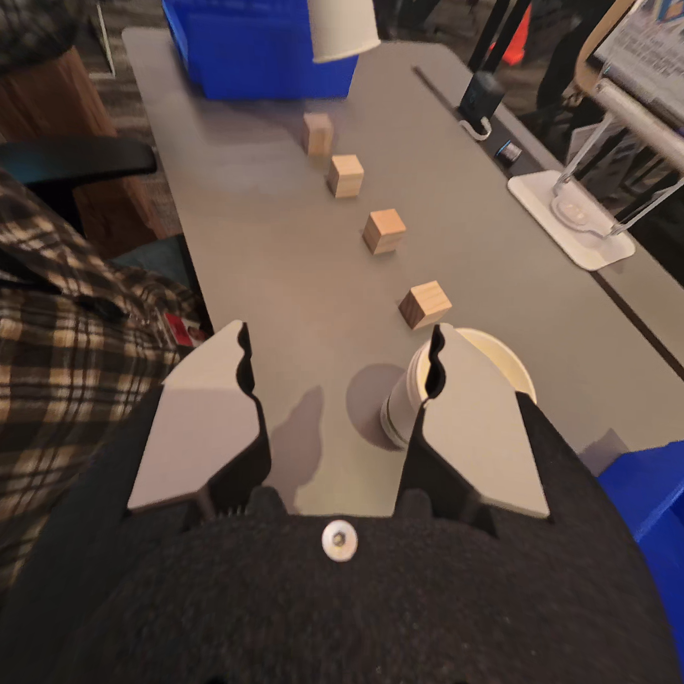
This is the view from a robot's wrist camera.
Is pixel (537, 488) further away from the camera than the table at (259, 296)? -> No.
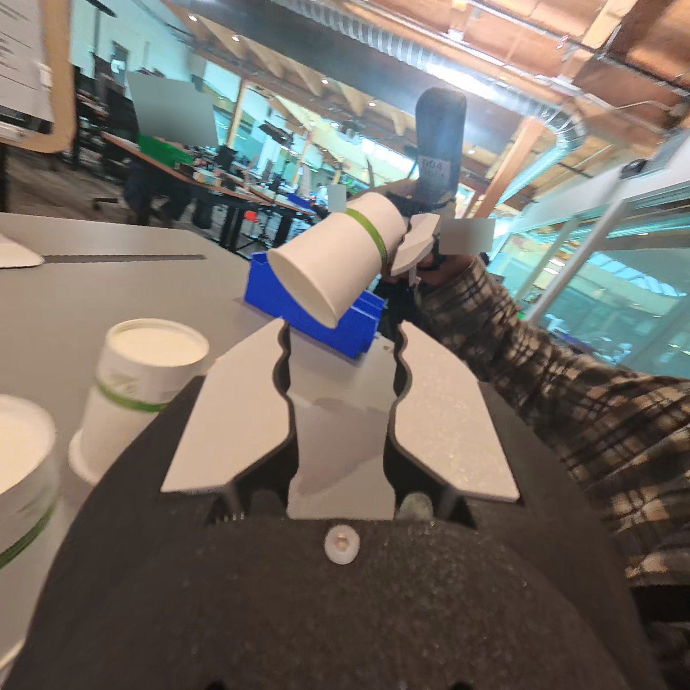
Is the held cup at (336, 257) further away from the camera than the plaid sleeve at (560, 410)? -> No.
